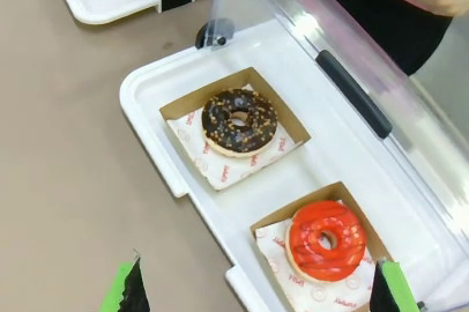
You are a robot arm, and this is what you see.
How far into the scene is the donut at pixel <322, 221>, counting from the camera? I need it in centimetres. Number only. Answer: 45.5
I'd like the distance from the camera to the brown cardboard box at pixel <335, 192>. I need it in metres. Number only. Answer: 0.486
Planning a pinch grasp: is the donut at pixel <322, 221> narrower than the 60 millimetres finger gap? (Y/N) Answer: N.
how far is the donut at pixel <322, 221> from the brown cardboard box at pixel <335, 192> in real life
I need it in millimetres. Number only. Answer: 47
